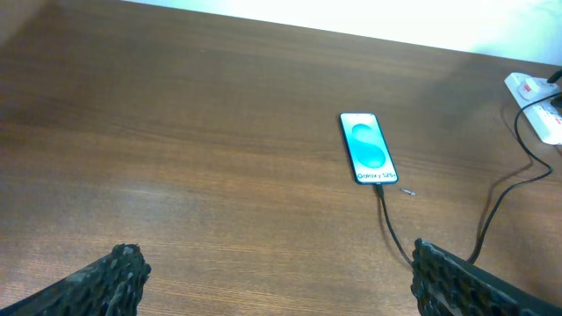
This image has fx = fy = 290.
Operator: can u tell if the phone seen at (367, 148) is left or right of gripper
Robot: right
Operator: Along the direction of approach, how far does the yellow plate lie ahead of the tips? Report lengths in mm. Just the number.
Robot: Can't see any yellow plate
